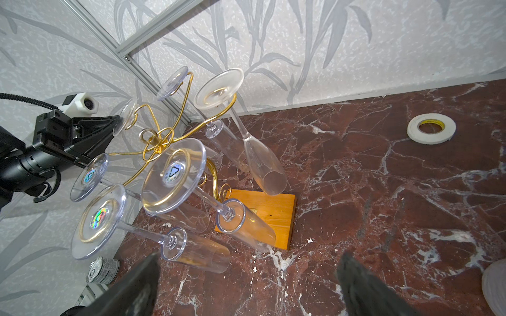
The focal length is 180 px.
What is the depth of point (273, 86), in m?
0.64
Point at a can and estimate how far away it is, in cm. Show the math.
Position in the image: (104, 267)
Edges: (89, 268), (116, 273)
Apparent size = √((116 − 89)² + (273 − 268)²) = 27 px
Actual size ≈ 9.1 cm
Distance from the camera = focal length × actual size / apparent size = 180 × 9.1 / 27 = 60.7 cm
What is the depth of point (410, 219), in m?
0.33
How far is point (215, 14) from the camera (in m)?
0.50
